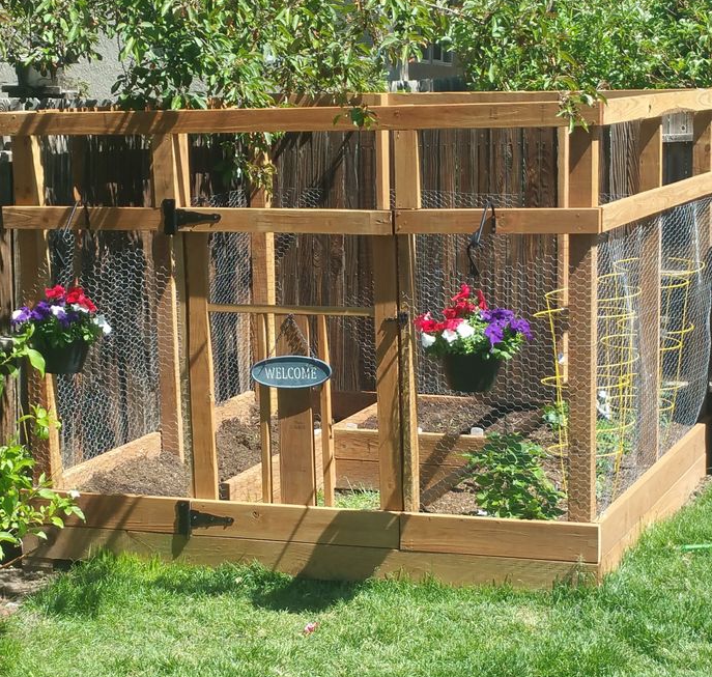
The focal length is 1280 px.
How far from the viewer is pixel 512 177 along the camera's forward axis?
23.9ft

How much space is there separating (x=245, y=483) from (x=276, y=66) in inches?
78.8

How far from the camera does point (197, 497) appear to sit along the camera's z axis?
5.40m

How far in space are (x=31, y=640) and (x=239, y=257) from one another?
8.68 feet

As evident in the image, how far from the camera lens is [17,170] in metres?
5.43

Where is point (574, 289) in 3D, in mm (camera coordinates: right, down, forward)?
(814, -181, 4776)

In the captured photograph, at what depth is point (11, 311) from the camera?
223 inches

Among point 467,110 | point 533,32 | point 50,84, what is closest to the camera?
point 467,110

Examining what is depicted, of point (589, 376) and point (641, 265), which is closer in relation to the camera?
point (589, 376)

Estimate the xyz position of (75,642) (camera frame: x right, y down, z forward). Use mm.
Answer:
(-1014, 1097, 4648)

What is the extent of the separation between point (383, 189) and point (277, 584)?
183 cm

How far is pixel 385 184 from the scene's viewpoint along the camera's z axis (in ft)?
18.5

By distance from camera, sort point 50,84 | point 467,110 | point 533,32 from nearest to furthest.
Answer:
point 467,110
point 533,32
point 50,84

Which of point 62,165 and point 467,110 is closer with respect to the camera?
point 467,110

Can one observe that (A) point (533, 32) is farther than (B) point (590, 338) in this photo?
Yes

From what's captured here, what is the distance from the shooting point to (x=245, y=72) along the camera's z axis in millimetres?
5623

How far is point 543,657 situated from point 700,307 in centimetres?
280

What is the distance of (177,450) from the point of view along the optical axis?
6498 mm

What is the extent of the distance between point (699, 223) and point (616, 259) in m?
1.48

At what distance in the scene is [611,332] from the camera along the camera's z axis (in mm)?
5739

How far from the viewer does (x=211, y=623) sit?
4.77 meters

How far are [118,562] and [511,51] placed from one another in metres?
3.16

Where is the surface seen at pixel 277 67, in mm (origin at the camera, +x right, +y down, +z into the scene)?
(-377, -1295, 6154)
